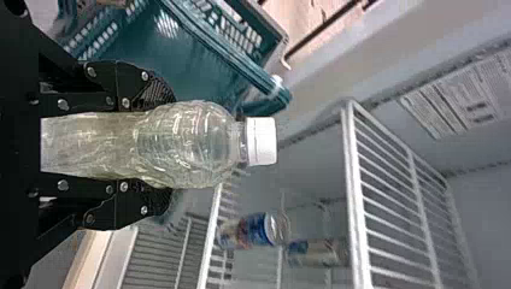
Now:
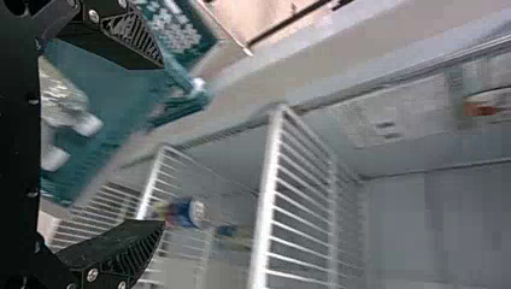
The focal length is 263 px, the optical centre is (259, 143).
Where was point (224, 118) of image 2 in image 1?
[285, 127]
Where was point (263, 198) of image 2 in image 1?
[351, 204]
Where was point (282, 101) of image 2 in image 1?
[350, 97]
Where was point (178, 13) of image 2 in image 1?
[235, 25]
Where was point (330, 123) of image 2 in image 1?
[405, 115]
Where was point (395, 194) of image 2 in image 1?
[492, 188]
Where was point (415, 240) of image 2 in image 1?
out of view
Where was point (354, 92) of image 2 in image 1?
[434, 73]
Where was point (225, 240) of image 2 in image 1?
[297, 256]
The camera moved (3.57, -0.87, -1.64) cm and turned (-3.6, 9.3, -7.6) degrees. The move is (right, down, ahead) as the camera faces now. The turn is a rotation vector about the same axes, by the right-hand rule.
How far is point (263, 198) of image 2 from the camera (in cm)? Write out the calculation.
Same point in image 1: (351, 204)
Lens distortion: small
Without the rotation = (351, 204) rotated by (3.6, -9.3, 7.6) degrees = (297, 193)
Disparity in x = 297 - 263 = 34 px
Pixels from centre = 297 - 259 = 38 px
Depth = (focal length × move right - pixels from centre × move ahead) / disparity = (263 × 3.57 - 38 × (-1.64)) / 34 = (938.91 - (-62.32)) / 34 = 1001.23 / 34 = 29.4 cm
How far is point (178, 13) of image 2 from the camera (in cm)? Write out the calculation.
Same point in image 1: (235, 25)
Lens distortion: small
Without the rotation = (235, 25) rotated by (3.6, -9.3, 7.6) degrees = (208, -4)
Disparity in x = 208 - 178 = 30 px
Pixels from centre = 208 - 259 = -51 px
Depth = (focal length × move right - pixels from centre × move ahead) / disparity = (263 × 3.57 - (-51) × (-1.64)) / 30 = (938.91 - 83.64) / 30 = 855.27 / 30 = 28.5 cm
